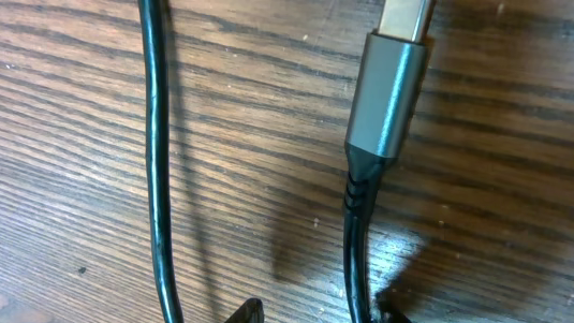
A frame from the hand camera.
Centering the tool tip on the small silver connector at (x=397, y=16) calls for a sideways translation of 1.4 cm to the right.
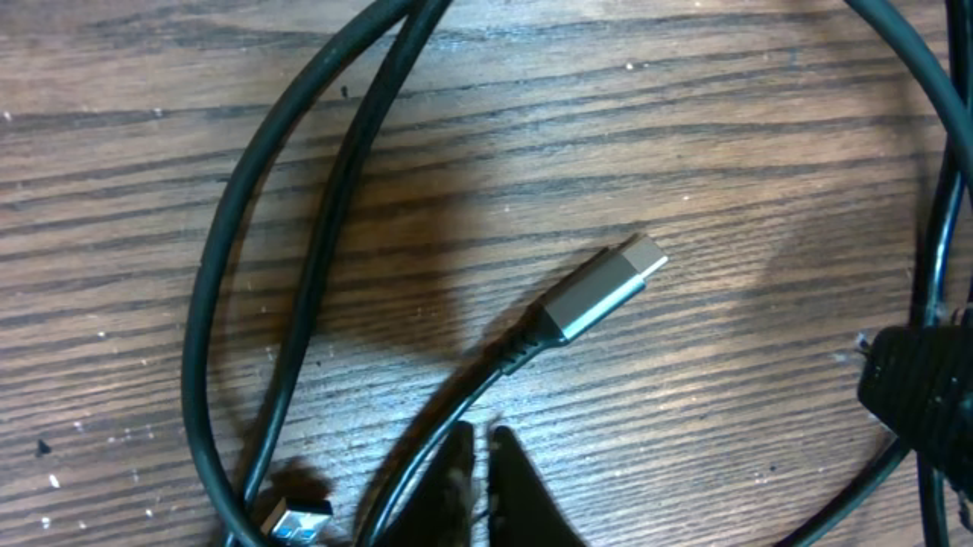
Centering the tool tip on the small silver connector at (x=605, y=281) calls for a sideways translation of 2.6 cm to the right.
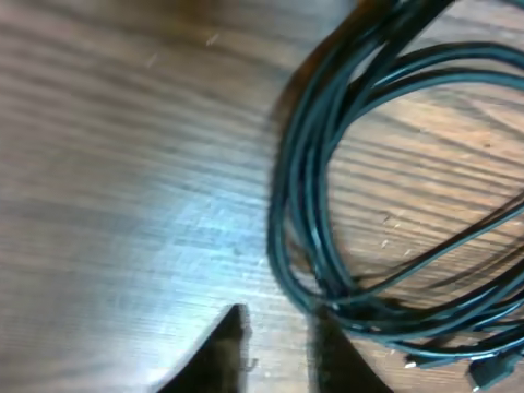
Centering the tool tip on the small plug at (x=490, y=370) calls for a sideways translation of 12.0 cm to the right.
